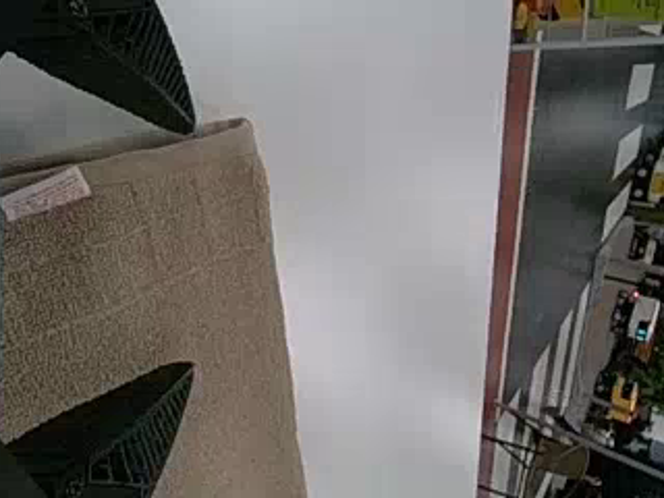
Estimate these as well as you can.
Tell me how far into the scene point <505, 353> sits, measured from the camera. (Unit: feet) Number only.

11

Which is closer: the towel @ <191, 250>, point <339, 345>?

towel @ <191, 250>

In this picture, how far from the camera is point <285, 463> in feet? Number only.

1

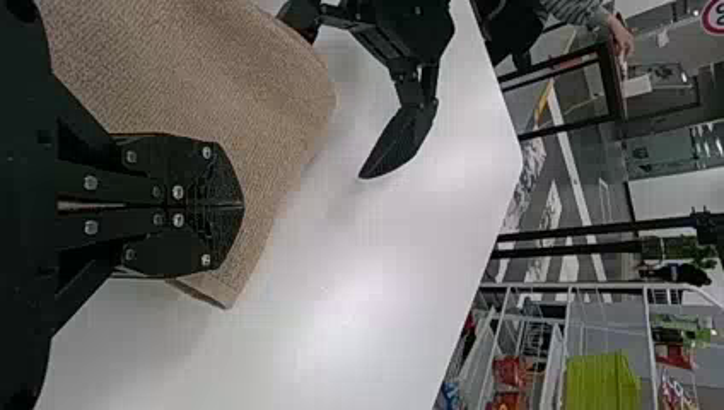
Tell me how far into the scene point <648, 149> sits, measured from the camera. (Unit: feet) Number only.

25

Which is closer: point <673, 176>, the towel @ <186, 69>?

towel @ <186, 69>

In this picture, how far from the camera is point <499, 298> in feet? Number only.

8

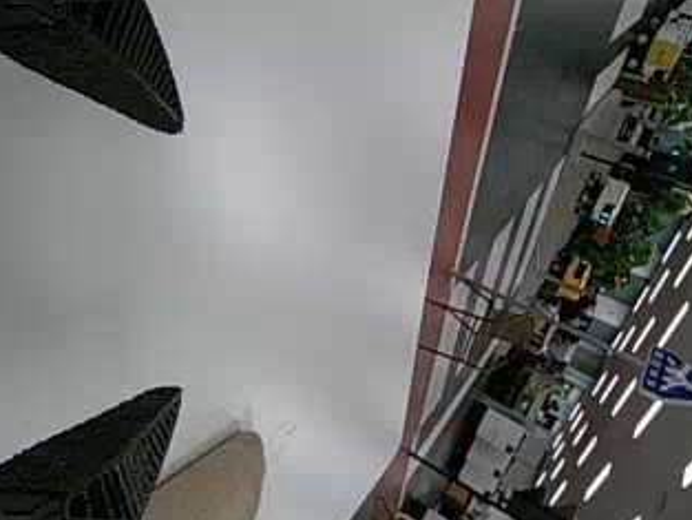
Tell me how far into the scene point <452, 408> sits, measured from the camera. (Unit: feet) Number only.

20

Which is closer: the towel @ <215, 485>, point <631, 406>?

towel @ <215, 485>

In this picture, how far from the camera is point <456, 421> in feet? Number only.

22

